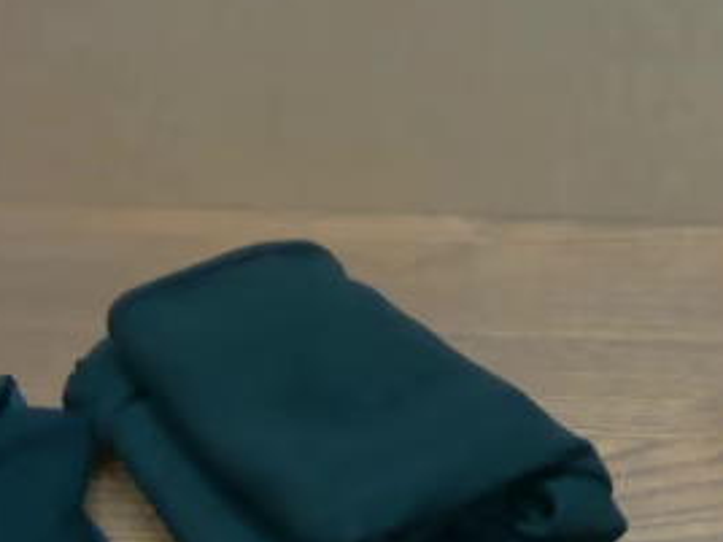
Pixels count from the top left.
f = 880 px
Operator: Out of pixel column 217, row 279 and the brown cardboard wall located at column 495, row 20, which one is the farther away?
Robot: The brown cardboard wall located at column 495, row 20.
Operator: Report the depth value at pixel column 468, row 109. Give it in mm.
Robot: Around 593 millimeters.
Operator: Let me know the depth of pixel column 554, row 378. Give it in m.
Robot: Around 0.433 meters.
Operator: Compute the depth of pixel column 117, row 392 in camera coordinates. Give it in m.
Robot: Around 0.394 meters.
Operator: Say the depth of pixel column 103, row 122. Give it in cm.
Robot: Around 65.5 centimeters.
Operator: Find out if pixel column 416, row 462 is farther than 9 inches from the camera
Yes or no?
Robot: Yes.
